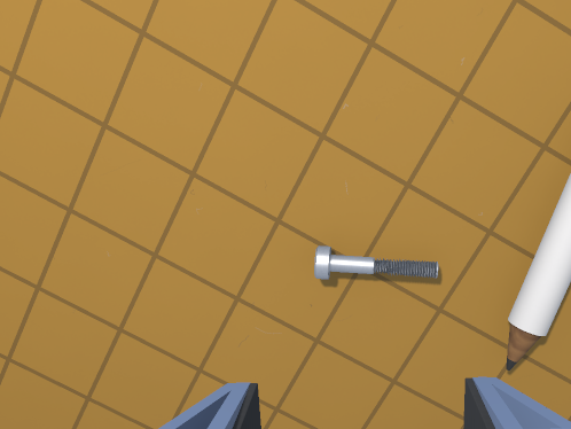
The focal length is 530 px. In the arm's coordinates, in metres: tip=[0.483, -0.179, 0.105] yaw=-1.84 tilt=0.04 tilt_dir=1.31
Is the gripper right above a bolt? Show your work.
Bolt: pixel (368, 265)
Spot straight below the gripper: (369, 277)
Gap right in the picture ~ 0.000 m
Gap up in the picture ~ 0.006 m
Picture right, in the arm's axes = (cos(yaw), sin(yaw)) = (cos(-1.84), sin(-1.84)) = (-0.266, -0.964)
Picture up, in the arm's axes = (-sin(yaw), cos(yaw)) = (0.964, -0.266)
Move = gap right * picture right + gap up * picture up = 0.000 * (-0.266, -0.964) + 0.006 * (0.964, -0.266) = (0.006, -0.002) m
Target = tip + move = (0.483, -0.179) + (0.006, -0.002) = (0.489, -0.181) m
Distance to move = sqrt(0.006**2 + (-0.002)**2) = 0.006 m
Lined up (within 0.02 m)? 0.006 < 0.02, so yes
